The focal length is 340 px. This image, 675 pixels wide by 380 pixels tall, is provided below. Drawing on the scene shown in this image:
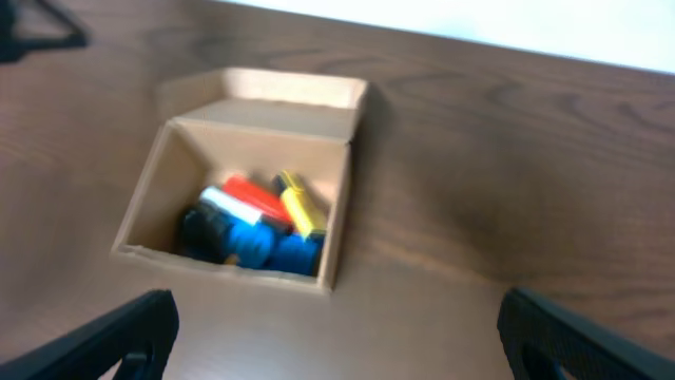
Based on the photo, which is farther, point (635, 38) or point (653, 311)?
point (635, 38)

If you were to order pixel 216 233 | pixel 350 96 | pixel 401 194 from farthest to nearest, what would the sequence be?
1. pixel 350 96
2. pixel 401 194
3. pixel 216 233

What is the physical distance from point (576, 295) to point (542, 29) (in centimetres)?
34.4

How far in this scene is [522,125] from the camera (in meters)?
0.441

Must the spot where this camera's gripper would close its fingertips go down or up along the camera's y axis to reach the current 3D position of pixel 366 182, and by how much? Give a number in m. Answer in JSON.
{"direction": "up", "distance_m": 0.043}

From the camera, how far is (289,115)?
0.406 m

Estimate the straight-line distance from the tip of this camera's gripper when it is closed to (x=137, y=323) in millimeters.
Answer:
48

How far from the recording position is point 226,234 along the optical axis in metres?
0.374

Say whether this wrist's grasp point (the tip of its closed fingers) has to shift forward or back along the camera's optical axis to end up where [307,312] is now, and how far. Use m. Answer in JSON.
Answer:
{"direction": "forward", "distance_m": 0.272}

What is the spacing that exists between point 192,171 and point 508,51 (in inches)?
18.26

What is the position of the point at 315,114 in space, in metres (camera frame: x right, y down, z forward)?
(-0.023, -0.090, 0.417)

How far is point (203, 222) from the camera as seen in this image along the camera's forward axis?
14.73 inches

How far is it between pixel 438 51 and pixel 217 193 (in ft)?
1.203

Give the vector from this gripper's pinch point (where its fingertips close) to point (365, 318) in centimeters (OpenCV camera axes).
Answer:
(3.3, 10.2, 26.7)

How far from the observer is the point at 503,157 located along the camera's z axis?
0.425m

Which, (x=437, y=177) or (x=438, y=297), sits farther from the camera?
(x=437, y=177)

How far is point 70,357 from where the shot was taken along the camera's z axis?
0.198 ft

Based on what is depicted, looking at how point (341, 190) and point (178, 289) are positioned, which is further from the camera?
point (178, 289)

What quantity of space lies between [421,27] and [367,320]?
417 mm

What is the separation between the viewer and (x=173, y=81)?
50.2 cm

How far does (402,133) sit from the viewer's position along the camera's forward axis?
446 millimetres

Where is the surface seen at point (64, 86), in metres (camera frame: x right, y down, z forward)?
(-0.407, -0.155, 0.511)

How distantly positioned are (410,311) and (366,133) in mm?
224

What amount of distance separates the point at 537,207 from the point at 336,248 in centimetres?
23.9

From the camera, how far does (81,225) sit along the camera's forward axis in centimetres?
42.1

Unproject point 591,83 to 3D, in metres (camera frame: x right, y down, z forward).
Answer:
(0.348, -0.142, 0.460)

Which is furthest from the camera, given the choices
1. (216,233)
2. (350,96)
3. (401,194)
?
(350,96)
